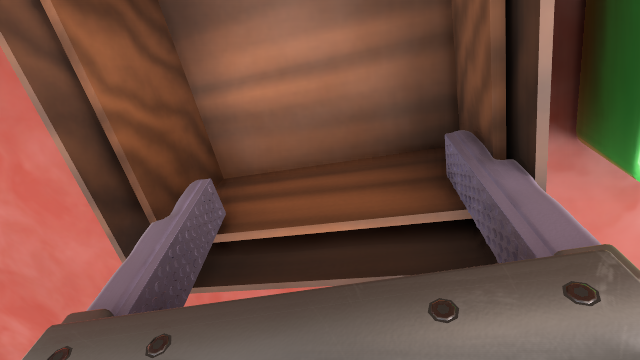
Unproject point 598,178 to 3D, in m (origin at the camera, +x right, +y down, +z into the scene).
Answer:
(0.150, -0.001, 0.187)

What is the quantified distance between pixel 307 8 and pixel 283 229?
106mm

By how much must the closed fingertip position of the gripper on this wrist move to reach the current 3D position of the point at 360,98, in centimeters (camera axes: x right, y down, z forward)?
(1.8, -4.1, 2.9)

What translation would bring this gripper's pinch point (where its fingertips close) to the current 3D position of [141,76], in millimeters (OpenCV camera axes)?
(-85, -46, 6)

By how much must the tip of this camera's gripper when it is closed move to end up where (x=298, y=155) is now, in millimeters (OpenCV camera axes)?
(-16, -13, 49)

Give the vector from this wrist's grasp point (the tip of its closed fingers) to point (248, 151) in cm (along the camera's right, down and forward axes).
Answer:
(-4.6, -1.5, 5.4)

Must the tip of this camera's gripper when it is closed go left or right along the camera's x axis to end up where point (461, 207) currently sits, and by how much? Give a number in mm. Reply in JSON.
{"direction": "right", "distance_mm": 50}

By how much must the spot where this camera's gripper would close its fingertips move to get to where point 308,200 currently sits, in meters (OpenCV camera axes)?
(-0.009, 0.011, 0.011)

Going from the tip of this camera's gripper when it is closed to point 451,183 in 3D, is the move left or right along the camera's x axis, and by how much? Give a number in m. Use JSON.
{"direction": "right", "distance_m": 0.053}

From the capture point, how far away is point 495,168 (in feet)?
0.359

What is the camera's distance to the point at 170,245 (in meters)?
0.115

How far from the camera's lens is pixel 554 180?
0.191m

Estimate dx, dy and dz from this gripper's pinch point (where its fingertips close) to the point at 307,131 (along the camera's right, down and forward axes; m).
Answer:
(-0.010, -0.026, 0.042)

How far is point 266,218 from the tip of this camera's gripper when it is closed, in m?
0.034

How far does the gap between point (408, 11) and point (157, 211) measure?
5.79 inches

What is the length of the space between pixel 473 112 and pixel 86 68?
0.496 feet

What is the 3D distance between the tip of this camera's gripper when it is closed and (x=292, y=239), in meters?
0.035

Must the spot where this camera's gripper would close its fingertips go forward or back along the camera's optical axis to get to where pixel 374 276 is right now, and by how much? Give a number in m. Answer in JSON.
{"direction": "back", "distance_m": 0.024}

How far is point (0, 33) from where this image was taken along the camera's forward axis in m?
0.110

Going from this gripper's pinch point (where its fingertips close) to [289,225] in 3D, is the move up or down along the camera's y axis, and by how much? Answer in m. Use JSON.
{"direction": "down", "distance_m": 0.021}
